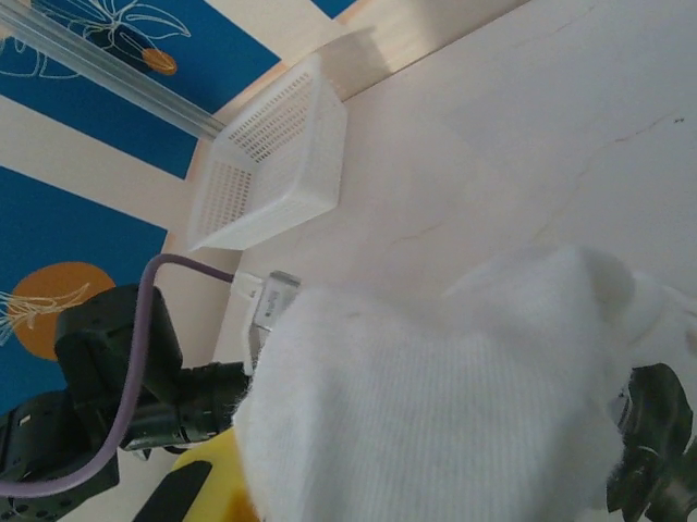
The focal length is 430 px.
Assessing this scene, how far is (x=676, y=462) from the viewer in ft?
0.822

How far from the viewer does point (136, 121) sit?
2.591 ft

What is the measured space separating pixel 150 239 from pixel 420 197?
0.520m

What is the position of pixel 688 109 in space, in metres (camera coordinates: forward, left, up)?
(0.337, -0.272, 0.121)

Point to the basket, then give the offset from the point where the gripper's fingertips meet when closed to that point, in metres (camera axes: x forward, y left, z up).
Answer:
[272,163], offset (0.751, 0.146, 0.226)

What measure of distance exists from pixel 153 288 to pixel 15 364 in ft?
1.693

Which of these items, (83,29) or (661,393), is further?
(83,29)

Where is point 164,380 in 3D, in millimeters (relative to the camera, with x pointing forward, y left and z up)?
(293, 125, -82)

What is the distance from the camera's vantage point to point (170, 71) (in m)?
0.758

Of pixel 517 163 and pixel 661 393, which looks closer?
pixel 661 393

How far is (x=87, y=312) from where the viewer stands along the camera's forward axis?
10.90 inches

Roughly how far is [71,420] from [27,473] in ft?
0.126

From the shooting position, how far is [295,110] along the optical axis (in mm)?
750

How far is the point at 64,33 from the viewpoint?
69.9cm

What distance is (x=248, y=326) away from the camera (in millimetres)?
312

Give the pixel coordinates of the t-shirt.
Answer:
(436, 402)

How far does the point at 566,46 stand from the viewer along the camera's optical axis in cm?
44.2

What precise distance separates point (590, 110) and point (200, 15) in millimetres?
545
